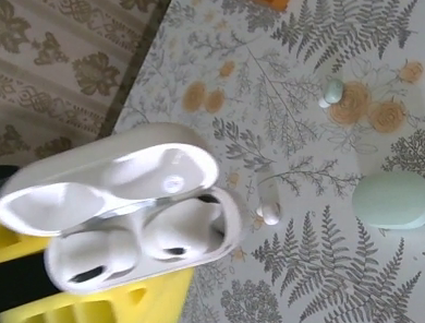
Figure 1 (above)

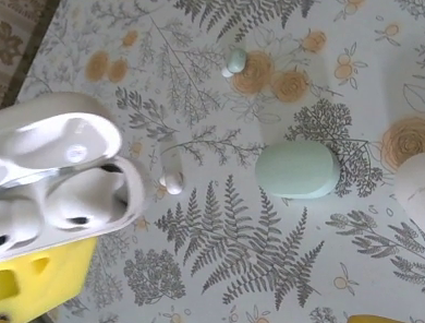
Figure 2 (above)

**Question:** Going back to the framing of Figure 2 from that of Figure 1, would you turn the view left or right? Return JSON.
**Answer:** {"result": "right"}

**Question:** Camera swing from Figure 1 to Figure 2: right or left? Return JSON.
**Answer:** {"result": "right"}

